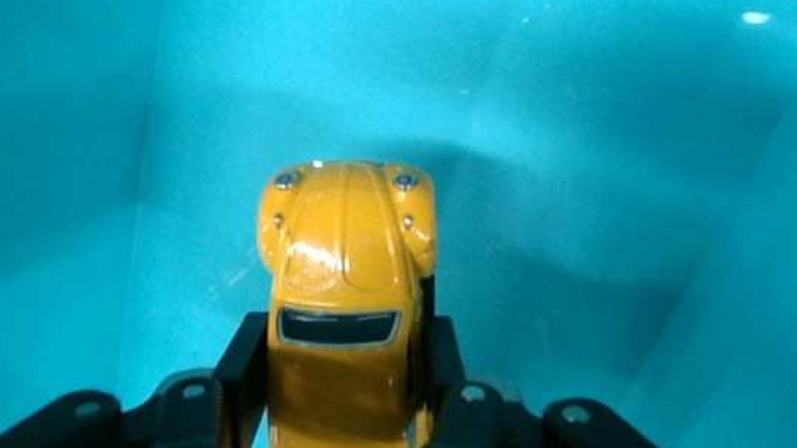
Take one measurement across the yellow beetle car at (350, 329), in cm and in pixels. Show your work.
Actual size ≈ 3.7 cm
Edge pixels: (269, 329), (420, 329)
Size in pixels = 420 - 269 = 151 px
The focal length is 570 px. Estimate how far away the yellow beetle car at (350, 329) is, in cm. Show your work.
Distance = focal length × actual size / size in pixels = 570 × 3.7 / 151 = 14.0 cm
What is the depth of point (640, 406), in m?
0.220
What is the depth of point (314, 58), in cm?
21.5
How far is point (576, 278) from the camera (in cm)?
21.4
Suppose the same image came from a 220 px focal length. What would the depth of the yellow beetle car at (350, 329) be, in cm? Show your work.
Distance = focal length × actual size / size in pixels = 220 × 3.7 / 151 = 5.4 cm
